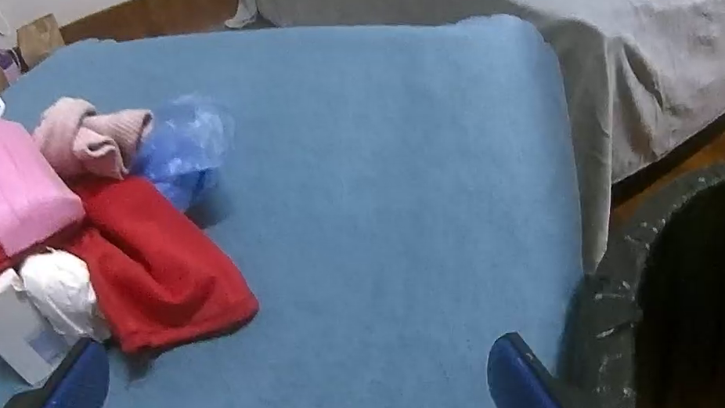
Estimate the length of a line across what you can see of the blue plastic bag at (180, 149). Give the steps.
Physical size ≈ 3.8 cm
Edge pixels: (147, 136), (221, 165)
Apparent size = √((221 - 147)² + (165 - 136)²) = 79 px
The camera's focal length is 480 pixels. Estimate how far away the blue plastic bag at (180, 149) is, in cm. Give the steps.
Depth = focal length × physical size / apparent size = 480 × 3.8 / 79 = 23.1 cm
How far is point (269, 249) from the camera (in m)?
0.239
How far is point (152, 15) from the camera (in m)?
2.310
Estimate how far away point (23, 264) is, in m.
0.174
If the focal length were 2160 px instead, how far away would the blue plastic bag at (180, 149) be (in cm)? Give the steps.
Depth = focal length × physical size / apparent size = 2160 × 3.8 / 79 = 103.9 cm
